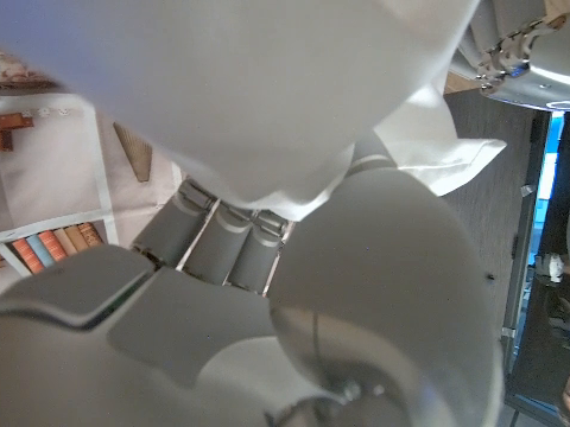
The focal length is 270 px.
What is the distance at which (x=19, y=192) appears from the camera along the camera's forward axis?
42.8 cm

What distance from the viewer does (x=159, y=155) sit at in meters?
0.567

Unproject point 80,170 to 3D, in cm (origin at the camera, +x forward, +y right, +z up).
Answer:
(48.2, -38.5, 7.5)

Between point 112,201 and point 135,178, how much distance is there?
0.204ft

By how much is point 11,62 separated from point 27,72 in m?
0.021

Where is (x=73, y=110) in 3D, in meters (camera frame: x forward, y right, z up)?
(0.461, -0.379, 0.169)

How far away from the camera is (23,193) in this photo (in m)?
0.431

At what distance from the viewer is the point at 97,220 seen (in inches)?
20.03

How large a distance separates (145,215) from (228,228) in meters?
0.537

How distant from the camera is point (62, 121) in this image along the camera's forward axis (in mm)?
454

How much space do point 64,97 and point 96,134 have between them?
0.069 metres

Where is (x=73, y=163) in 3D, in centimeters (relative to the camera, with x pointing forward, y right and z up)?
(47.3, -39.2, 8.6)

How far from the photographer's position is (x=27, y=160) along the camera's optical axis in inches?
16.90

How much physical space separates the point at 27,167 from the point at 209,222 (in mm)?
527

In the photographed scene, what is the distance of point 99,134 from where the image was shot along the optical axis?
49.4cm

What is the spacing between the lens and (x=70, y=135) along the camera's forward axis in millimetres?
465

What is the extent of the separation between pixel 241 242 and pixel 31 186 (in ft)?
1.762

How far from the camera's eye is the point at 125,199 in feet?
1.754
